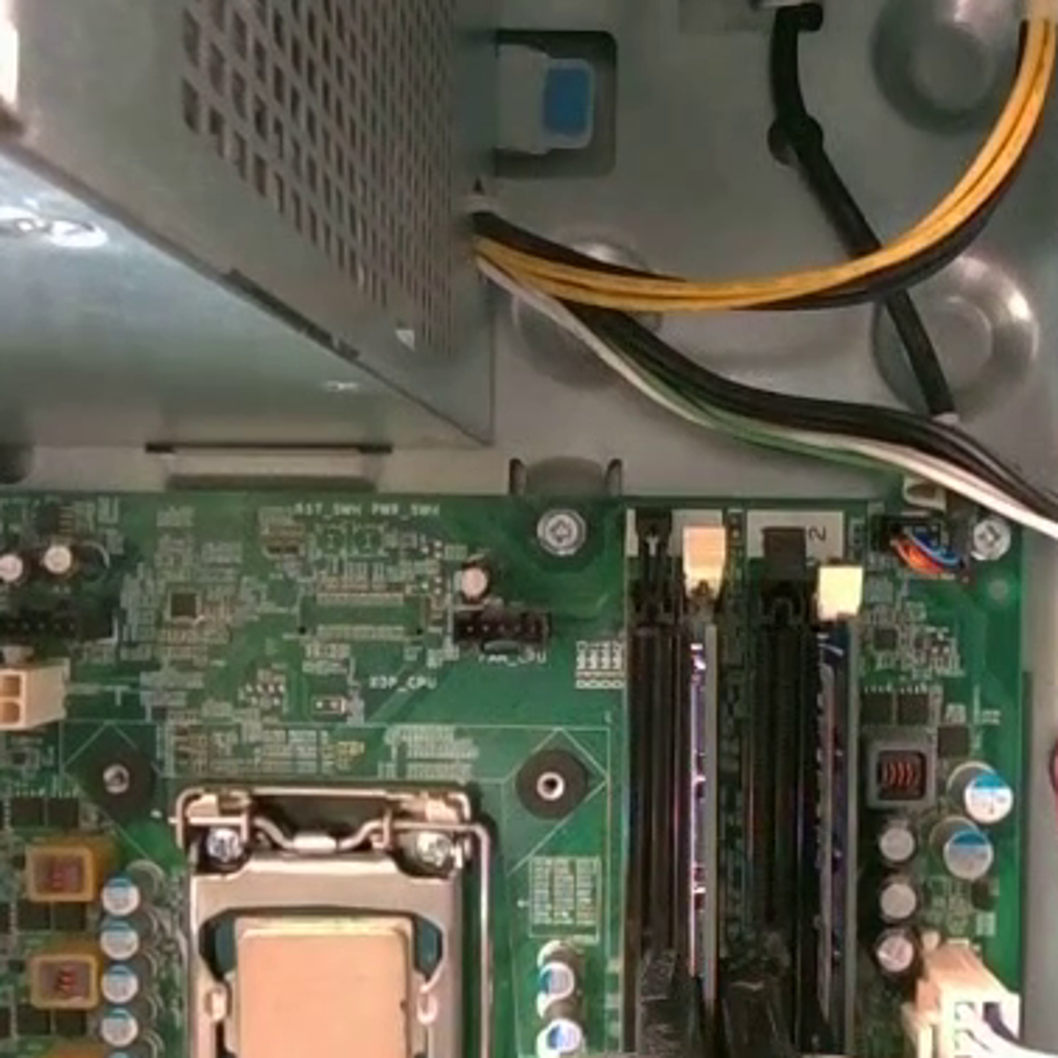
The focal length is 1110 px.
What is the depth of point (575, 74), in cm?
19.8
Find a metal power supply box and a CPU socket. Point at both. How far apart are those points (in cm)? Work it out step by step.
Metal power supply box: at (113, 191), depth ≈ 5.8 cm
CPU socket: at (320, 1003), depth ≈ 18.5 cm
Offset in the image plane ≈ 9.6 cm
Depth offset = 18.5 - 5.8 = 12.7 cm
Straight-line distance = √(offset in the image plane² + depth offset²) = √(9.6² + 12.7²) = 15.9 cm
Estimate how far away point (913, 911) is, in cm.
18.1
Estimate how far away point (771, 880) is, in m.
0.176
